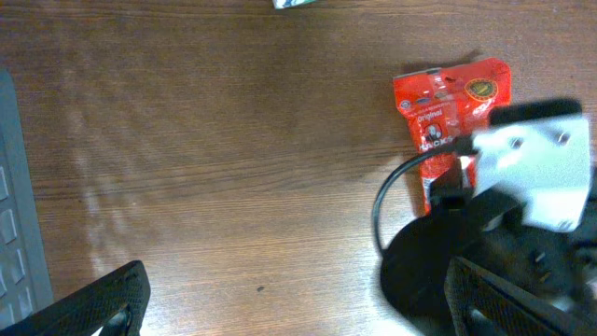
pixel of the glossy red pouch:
(x=452, y=104)
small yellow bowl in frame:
0.
